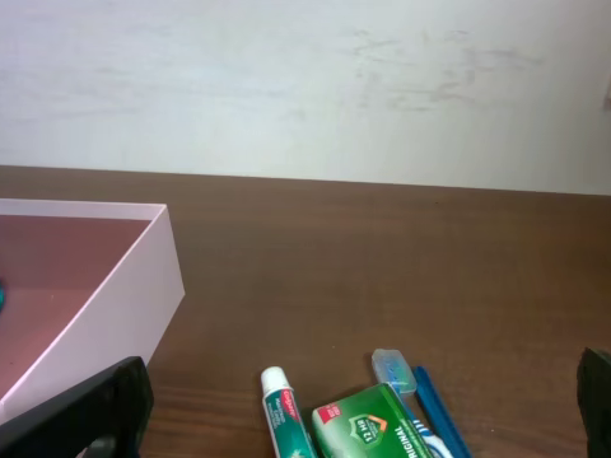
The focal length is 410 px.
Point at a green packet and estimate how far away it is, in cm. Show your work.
Location: (362, 424)
Endpoints: (313, 421), (410, 421)
Span in the image = 410 − 313 = 97 px
True span ≈ 5.8 cm
Depth = focal length × true span ÷ span in the image = 410 × 5.8 ÷ 97 = 24.5 cm
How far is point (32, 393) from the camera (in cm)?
18.8
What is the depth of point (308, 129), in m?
0.59
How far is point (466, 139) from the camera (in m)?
0.60
